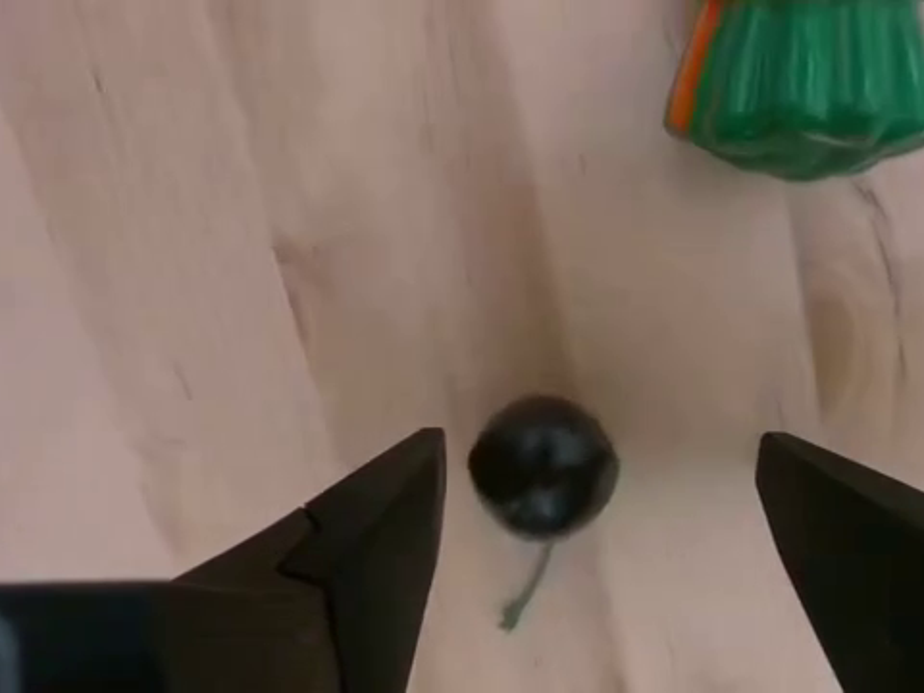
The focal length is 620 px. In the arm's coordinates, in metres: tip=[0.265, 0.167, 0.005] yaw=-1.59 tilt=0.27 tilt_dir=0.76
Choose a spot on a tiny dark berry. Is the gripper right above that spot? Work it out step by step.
Tiny dark berry: pixel (543, 464)
Going straight down, the gripper lands at: (593, 456)
Offset right in the image ≈ -0.008 m
Offset up in the image ≈ 0.000 m
Image right, in the arm's axes = (cos(yaw), sin(yaw)) = (cos(-1.59), sin(-1.59)) = (-0.019, -1.000)
Image up, in the arm's axes = (-sin(yaw), cos(yaw)) = (1.000, -0.019)
Move = offset right × image right + offset up × image up = -0.008 × (-0.019, -1.000) + 0.000 × (1.000, -0.019) = (0.000, 0.008) m
Goal = tip + move = (0.265, 0.167) + (0.000, 0.008) = (0.265, 0.175) m
Distance to move = √(0.000² + 0.008²) = 0.008 m
Lined up (within 0.02 m)? 0.008 < 0.02, so yes
